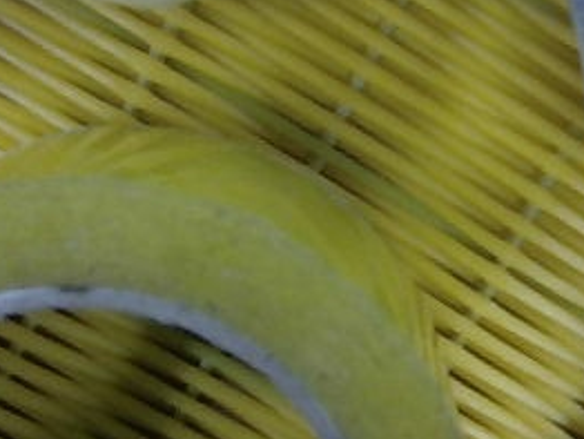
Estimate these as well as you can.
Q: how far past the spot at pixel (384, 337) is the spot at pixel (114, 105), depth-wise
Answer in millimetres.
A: About 53 mm.
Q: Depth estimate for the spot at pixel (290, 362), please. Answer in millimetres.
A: About 134 mm.
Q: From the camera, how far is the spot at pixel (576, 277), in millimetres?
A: About 190 mm.
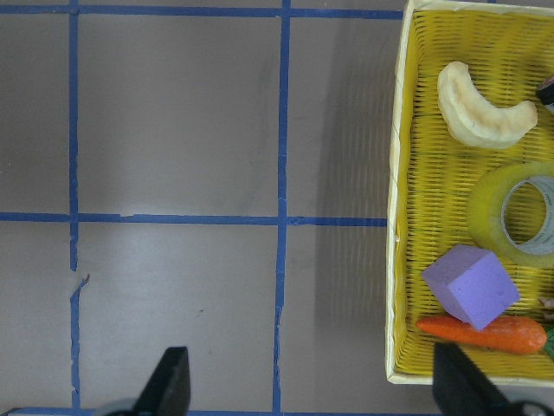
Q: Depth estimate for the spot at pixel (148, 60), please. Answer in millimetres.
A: About 457 mm.
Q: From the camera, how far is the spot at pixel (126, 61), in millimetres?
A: About 457 mm.
